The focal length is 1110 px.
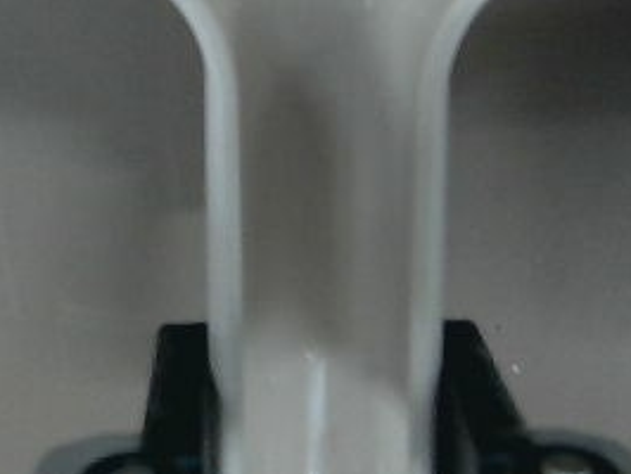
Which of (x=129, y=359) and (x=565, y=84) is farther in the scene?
(x=129, y=359)

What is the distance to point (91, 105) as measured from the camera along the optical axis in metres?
0.207

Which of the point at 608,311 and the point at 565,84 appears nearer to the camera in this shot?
the point at 565,84

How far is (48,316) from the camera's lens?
0.227 metres

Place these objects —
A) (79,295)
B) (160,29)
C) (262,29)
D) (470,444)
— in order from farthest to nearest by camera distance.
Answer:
(79,295)
(160,29)
(262,29)
(470,444)

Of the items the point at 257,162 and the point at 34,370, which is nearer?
the point at 257,162

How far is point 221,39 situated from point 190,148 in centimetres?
7.2

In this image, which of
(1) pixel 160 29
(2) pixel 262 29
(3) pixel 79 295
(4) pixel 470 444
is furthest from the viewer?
(3) pixel 79 295

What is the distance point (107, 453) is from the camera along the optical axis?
115 millimetres

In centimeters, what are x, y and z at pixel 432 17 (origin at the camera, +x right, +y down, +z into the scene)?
(1.5, -2.9, 14.3)

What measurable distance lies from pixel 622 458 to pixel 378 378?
0.043 metres

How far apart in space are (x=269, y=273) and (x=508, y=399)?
38mm

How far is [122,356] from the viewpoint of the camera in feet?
0.762

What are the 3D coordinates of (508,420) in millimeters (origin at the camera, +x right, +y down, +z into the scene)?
(22, 20, 130)

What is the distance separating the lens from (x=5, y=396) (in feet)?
0.773

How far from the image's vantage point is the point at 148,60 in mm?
204

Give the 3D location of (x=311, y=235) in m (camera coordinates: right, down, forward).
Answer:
(-0.001, 0.000, 0.158)

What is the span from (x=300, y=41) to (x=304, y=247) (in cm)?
2.9

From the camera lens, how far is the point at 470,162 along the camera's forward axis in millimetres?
216

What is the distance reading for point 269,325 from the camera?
157 mm

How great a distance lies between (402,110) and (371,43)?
0.010 m

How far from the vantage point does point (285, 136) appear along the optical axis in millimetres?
155
